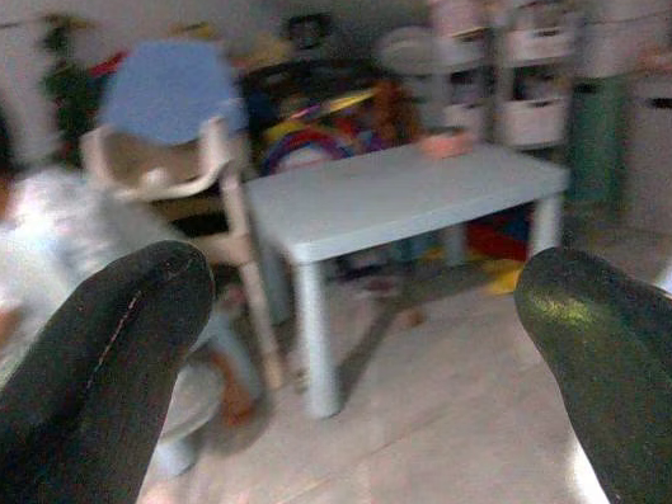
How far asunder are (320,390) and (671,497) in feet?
3.669

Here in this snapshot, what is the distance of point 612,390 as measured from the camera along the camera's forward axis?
0.243 feet

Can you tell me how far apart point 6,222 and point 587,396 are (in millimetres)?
985

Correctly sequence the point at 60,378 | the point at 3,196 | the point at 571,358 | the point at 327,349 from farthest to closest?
the point at 327,349
the point at 3,196
the point at 571,358
the point at 60,378

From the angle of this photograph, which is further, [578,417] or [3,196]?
[3,196]

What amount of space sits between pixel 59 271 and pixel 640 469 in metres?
0.920

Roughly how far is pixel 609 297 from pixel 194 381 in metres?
1.000

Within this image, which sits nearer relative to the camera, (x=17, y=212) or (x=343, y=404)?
(x=17, y=212)

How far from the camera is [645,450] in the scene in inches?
2.74

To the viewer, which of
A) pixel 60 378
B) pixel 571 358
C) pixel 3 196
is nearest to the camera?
pixel 60 378

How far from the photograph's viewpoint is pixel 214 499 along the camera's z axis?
40.79 inches

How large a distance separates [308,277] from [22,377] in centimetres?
98.3

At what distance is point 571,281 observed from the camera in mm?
84

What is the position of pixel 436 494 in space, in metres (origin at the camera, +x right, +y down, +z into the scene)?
(0.189, 0.457, 0.987)

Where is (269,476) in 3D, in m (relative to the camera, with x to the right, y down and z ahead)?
(-0.134, 0.455, 1.059)

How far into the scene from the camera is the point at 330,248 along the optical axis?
1.024m

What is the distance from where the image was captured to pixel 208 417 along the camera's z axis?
101.8 cm

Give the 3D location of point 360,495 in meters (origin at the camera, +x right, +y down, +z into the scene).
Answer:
(0.046, 0.466, 0.999)

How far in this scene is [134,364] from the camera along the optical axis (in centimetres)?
7.2

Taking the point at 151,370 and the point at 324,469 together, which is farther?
the point at 324,469

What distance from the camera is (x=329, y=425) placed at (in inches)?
45.59

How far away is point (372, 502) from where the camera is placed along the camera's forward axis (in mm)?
984

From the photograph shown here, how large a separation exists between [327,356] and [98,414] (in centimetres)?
107.3
